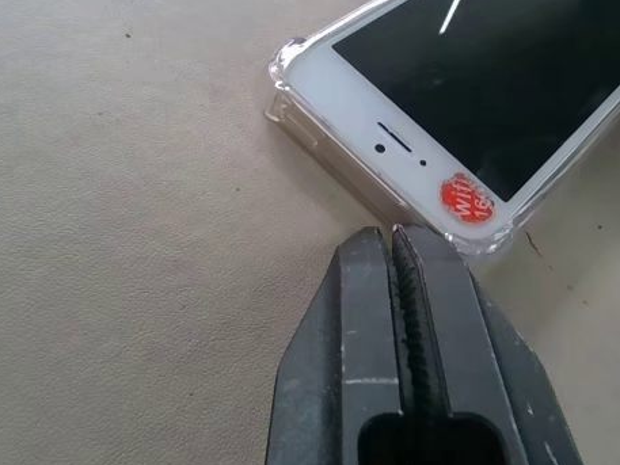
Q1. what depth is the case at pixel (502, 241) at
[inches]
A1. 4.2 in

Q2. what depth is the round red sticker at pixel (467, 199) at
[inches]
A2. 4.3 in

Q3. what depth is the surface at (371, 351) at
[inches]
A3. 2.5 in

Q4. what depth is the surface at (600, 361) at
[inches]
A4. 4.2 in

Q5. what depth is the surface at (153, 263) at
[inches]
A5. 3.8 in

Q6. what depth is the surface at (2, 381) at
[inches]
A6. 3.3 in

